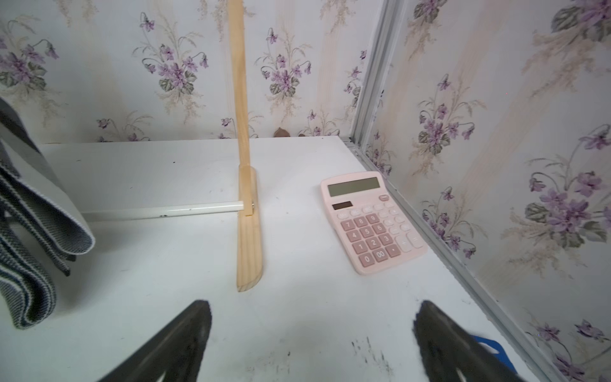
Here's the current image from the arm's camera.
**Question:** From this vantage point, how far off is the pink calculator near (373, 222), in centimeters? Round it. Number only.
**Answer:** 31

**Question:** Next: point (198, 81) or point (482, 331), which is closer to the camera?
**Answer:** point (482, 331)

**Question:** what depth is point (501, 262) at
Answer in centimeters. Round it. Number only.
**Answer:** 31

**Question:** How much distance separates the camera from point (182, 325), in centimeters? Round it. Number only.
**Answer:** 8

**Question:** Give the depth of point (389, 91) relative to the camera. Answer in centimeters. Round it. Number only.
**Answer:** 50

